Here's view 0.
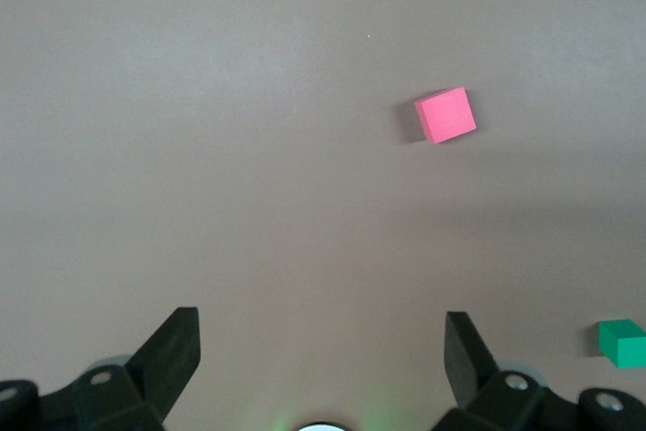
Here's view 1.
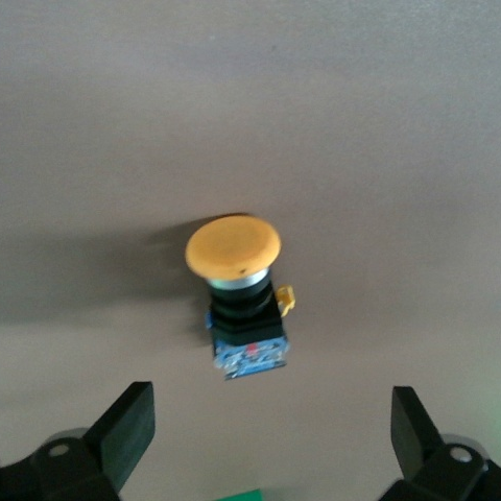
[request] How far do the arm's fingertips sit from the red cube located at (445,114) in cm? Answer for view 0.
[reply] 44.2
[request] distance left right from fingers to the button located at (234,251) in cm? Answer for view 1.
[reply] left by 1.6
